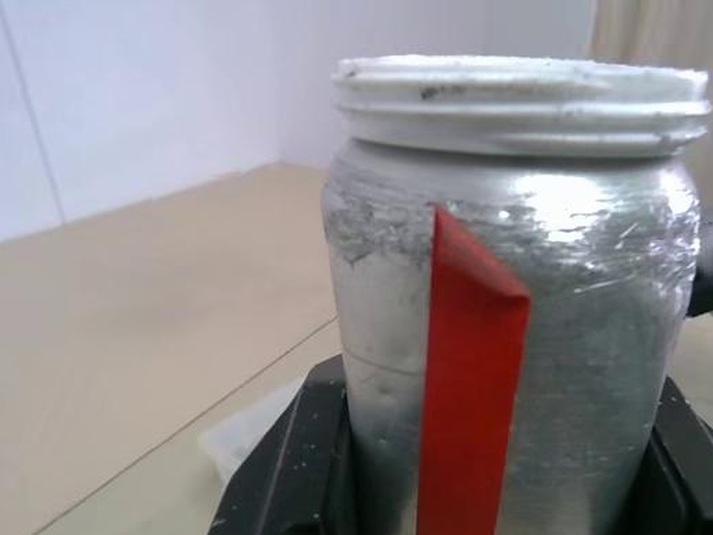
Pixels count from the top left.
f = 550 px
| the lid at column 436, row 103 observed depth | 5 cm |
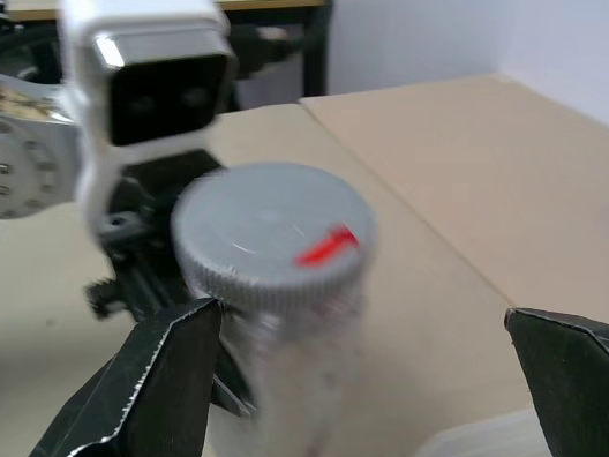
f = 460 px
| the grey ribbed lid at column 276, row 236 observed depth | 11 cm |
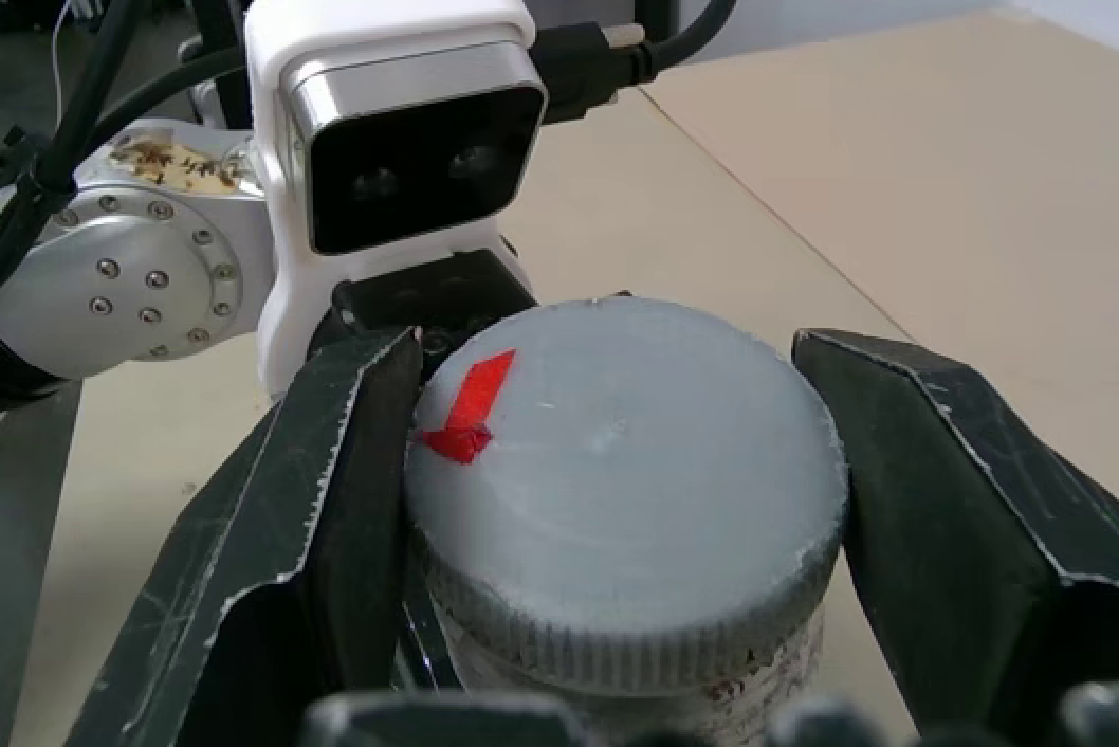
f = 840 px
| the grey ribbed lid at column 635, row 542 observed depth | 8 cm |
